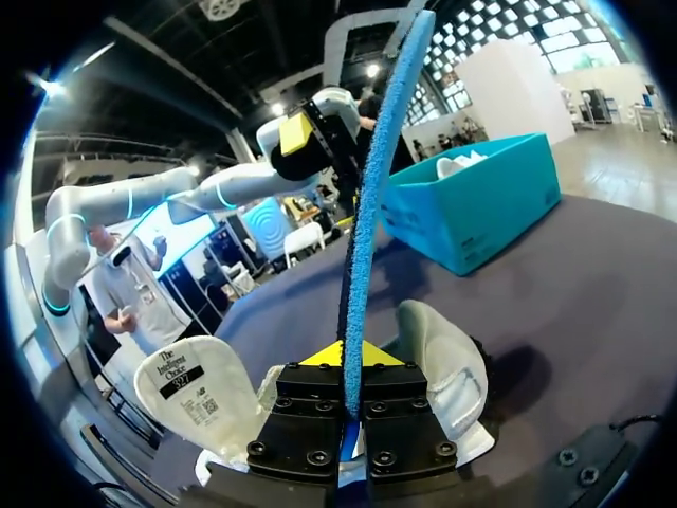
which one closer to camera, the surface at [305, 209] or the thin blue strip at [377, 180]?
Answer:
The thin blue strip at [377, 180].
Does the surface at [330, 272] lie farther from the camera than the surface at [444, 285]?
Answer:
Yep.
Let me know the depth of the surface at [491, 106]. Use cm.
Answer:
371.4 centimetres.
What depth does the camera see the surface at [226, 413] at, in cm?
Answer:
10.6 centimetres.
